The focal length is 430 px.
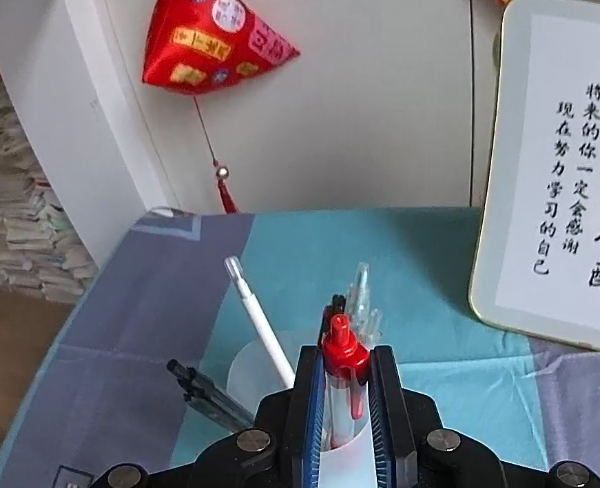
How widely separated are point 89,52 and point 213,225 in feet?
1.21

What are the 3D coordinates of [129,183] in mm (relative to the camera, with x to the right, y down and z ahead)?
(-296, -105, 691)

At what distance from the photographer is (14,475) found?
0.26 meters

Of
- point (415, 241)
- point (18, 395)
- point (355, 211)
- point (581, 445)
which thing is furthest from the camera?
point (18, 395)

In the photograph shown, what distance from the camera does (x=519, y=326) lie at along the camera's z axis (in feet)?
0.91

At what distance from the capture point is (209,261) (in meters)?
0.42

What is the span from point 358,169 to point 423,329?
375 millimetres

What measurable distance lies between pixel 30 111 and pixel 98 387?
571mm

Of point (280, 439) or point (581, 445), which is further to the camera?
point (581, 445)

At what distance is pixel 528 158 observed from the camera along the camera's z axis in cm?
24.7

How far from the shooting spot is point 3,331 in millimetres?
1209

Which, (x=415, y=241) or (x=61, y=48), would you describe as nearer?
(x=415, y=241)

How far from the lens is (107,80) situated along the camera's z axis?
1.961ft

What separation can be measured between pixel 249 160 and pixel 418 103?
0.925 feet

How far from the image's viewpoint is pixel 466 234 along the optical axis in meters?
0.37

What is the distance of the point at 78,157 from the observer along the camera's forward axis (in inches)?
26.74

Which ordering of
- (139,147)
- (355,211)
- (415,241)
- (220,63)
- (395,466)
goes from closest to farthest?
(395,466) → (415,241) → (355,211) → (220,63) → (139,147)

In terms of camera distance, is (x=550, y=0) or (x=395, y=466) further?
(x=550, y=0)

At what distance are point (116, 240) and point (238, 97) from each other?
40.7 cm

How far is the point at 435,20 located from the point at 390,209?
259mm

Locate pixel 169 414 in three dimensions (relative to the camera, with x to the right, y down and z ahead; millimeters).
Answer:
(-102, 128, 294)

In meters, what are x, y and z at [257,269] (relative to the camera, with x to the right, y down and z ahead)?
(-0.040, 0.024, 0.397)

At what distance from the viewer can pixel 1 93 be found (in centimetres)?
73.0
